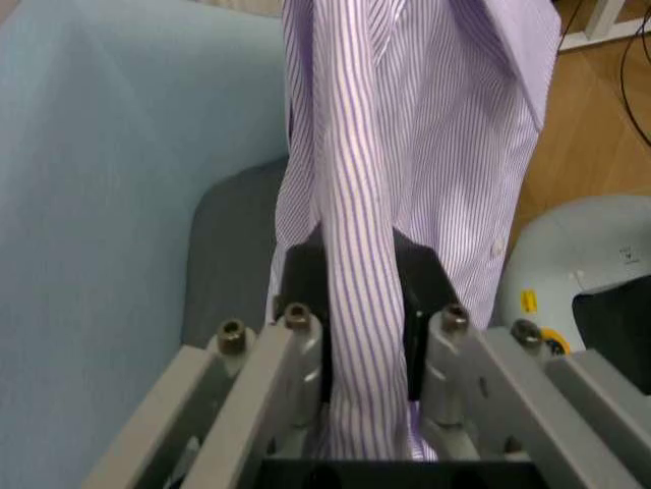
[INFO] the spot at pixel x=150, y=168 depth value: 63 centimetres
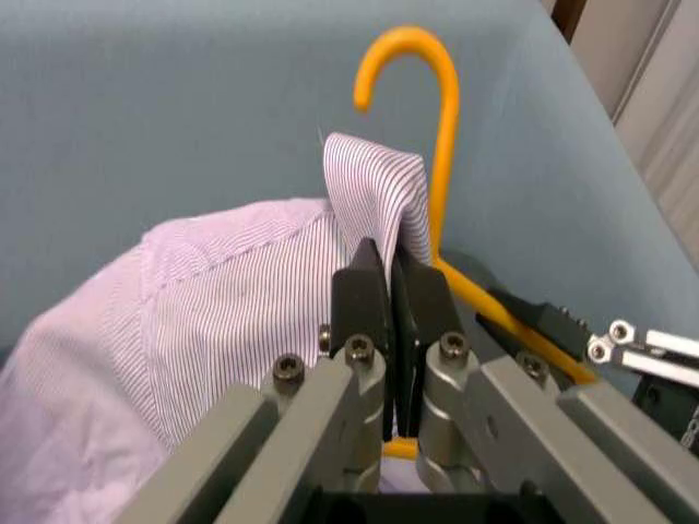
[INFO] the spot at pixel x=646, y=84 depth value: 88 centimetres
